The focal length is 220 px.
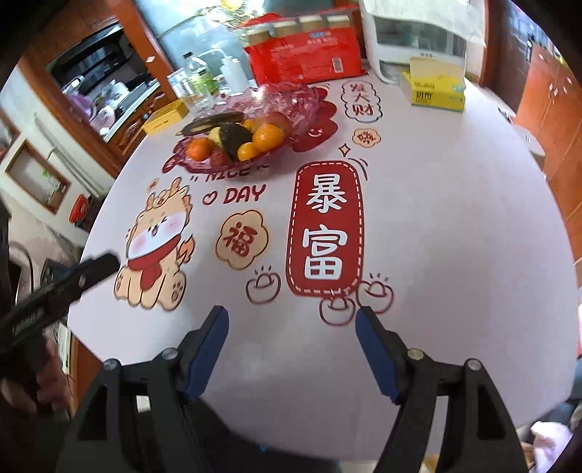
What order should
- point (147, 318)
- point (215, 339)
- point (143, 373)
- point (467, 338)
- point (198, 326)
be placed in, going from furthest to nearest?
point (147, 318) > point (198, 326) > point (467, 338) > point (215, 339) > point (143, 373)

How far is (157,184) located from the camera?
1.424 feet

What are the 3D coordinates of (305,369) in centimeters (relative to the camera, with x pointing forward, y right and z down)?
(21.5, 1.5, 12.7)

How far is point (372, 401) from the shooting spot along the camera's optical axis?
18.2 cm

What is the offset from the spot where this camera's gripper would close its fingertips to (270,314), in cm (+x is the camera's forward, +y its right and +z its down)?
(12.2, -2.6, 3.7)

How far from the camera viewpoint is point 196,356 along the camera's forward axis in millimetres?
73

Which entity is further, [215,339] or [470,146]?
[470,146]

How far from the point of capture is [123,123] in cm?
103.6

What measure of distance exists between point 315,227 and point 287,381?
7.50 inches

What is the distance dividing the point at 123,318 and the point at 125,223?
0.231 m

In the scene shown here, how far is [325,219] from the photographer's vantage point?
0.285 metres

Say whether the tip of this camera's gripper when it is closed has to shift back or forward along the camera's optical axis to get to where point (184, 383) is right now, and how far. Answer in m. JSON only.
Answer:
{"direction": "back", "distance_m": 0.068}

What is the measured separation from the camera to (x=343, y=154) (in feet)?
1.074

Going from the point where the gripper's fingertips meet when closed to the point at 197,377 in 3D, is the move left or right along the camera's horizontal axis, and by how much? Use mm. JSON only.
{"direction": "left", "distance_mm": 37}

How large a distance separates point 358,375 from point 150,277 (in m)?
0.344

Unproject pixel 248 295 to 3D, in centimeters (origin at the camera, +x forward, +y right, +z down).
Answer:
(26.7, -5.4, 5.5)

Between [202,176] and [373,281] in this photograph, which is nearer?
[373,281]

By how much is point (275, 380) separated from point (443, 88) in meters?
0.591

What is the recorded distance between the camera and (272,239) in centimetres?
29.2

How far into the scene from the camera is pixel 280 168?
1.132 ft

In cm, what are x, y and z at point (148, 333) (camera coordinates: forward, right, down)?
(27.9, -22.3, 12.9)

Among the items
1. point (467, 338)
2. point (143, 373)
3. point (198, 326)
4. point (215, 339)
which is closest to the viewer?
point (143, 373)

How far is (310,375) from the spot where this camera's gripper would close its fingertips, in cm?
12.9

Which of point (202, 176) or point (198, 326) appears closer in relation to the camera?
point (198, 326)

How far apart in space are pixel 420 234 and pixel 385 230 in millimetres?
47

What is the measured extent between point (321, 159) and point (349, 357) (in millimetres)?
285

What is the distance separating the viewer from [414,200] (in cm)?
26.5
